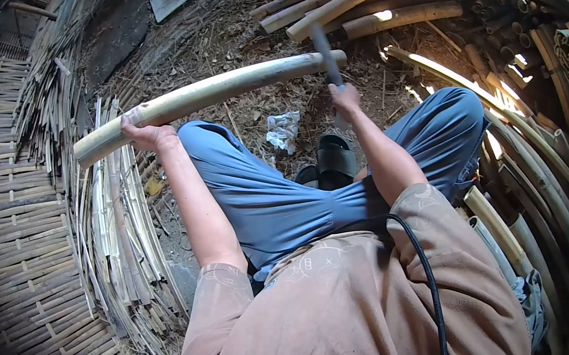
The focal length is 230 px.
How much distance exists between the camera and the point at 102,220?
2.757 ft

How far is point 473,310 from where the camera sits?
0.101 metres

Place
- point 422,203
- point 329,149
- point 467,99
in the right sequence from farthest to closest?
point 329,149 > point 467,99 > point 422,203

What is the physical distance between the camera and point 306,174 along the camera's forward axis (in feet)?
2.428

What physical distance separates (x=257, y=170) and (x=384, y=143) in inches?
10.59

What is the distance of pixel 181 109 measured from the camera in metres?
0.441

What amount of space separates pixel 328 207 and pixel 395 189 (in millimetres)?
150

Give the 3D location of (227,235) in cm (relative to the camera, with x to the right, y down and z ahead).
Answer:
(-10.9, 11.0, 41.3)

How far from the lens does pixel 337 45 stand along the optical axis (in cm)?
77.3

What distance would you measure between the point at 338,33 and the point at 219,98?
0.626m

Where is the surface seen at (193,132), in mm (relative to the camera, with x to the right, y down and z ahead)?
(-202, -103, 467)

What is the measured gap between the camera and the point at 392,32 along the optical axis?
29.50 inches

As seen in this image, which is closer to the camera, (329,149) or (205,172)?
(205,172)

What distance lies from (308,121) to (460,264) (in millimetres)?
698

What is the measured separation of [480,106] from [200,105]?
64.0 cm

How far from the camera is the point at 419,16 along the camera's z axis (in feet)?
2.184

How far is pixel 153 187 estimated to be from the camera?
3.239ft

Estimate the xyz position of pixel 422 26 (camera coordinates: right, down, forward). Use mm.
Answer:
(626, -720, 728)

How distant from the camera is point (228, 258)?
38.9 centimetres

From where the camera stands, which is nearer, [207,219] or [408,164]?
[408,164]

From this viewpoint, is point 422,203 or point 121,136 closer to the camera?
point 422,203

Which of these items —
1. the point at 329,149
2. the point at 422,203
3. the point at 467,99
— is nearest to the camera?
the point at 422,203

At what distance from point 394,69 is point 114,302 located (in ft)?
5.792
